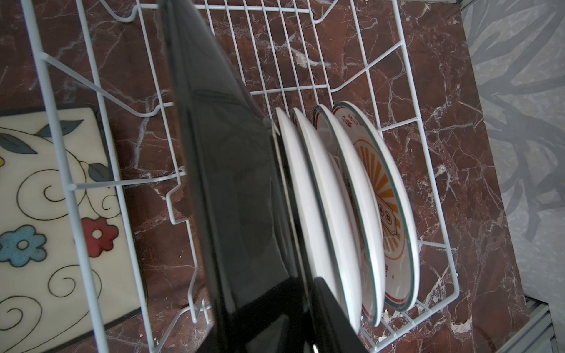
The depth at the spot at pixel (247, 22) is 29.4 cm.
From the camera's viewpoint, the farther of the spot at pixel (405, 150) and the spot at pixel (485, 166) is the spot at pixel (485, 166).
Between the spot at pixel (56, 171) and the spot at pixel (363, 245), the object deeper in the scene is the spot at pixel (56, 171).
The nearer to the camera, of the spot at pixel (83, 309) and the spot at pixel (389, 168), is the spot at pixel (389, 168).
